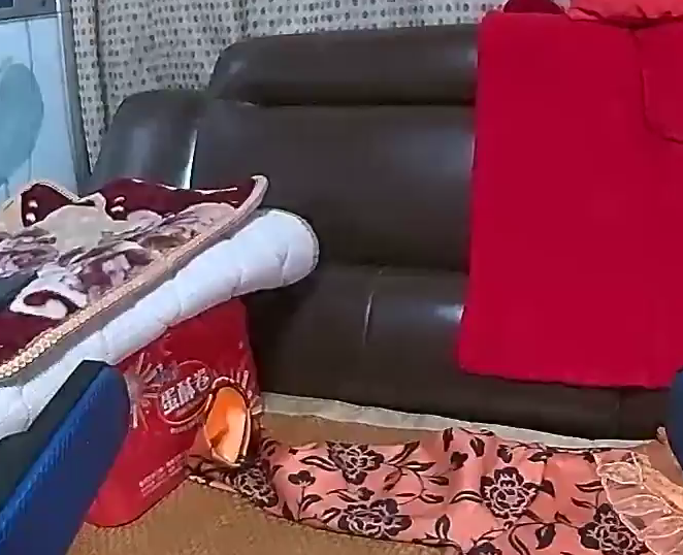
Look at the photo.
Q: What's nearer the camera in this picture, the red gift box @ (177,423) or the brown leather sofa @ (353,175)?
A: red gift box
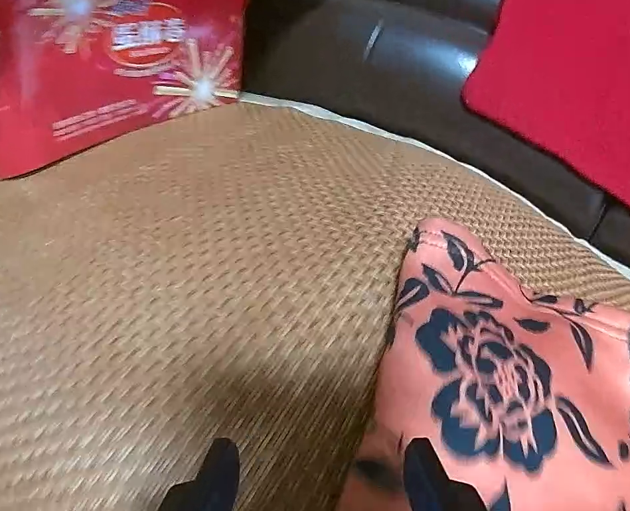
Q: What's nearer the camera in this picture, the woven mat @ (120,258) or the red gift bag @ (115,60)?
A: woven mat
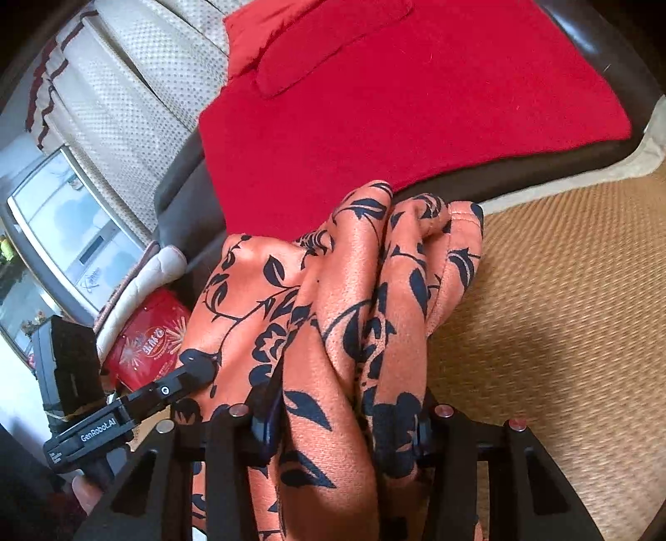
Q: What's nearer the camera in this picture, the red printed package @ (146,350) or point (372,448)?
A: point (372,448)
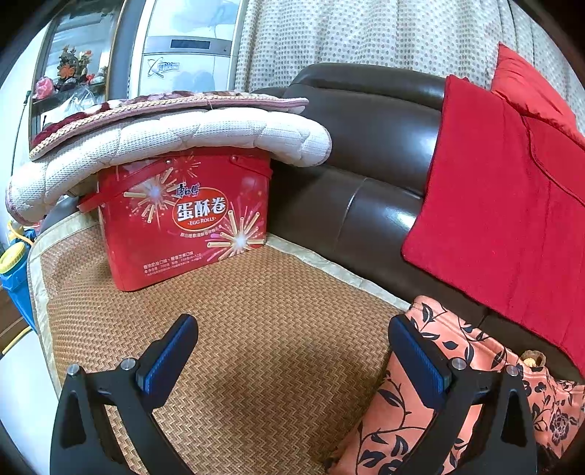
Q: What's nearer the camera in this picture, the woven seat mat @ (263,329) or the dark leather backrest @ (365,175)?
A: woven seat mat
